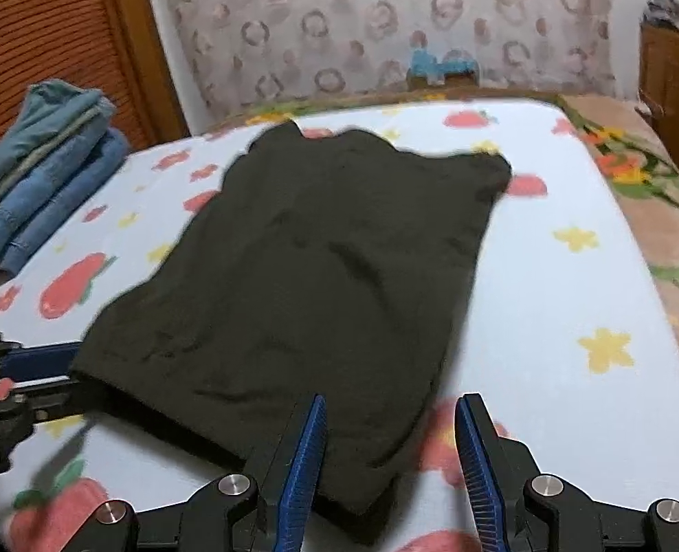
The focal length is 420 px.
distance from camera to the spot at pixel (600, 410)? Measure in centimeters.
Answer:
12.8
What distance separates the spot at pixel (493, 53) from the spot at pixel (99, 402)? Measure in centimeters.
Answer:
195.1
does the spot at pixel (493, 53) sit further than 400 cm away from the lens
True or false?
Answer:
False
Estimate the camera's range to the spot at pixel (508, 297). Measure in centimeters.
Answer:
18.2
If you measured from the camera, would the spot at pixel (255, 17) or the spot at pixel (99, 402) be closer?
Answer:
spot at pixel (99, 402)
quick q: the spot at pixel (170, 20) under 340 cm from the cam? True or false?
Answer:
True
